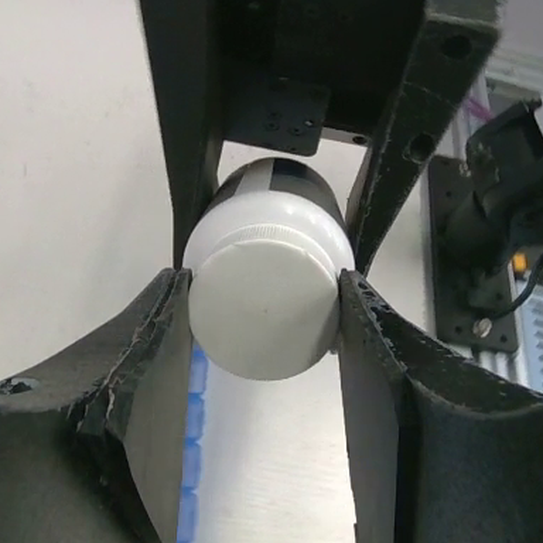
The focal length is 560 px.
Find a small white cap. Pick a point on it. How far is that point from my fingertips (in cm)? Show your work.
Where the fingertips would meet: pixel (268, 282), depth ≈ 14.9 cm
Small white cap: pixel (269, 255), depth ≈ 13.6 cm
Ahead = object depth − fingertip depth = 13.6 − 14.9 = -1.3 cm
Right of the fingertips ≈ 0.0 cm
Down from the fingertips ≈ -0.8 cm
Distance = √(ahead² + right² + down²) = √((-1.3)² + 0.0² + (-0.8)²) = 1.5 cm
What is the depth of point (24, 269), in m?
0.41
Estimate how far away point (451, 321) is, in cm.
45.2
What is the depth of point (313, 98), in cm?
19.5
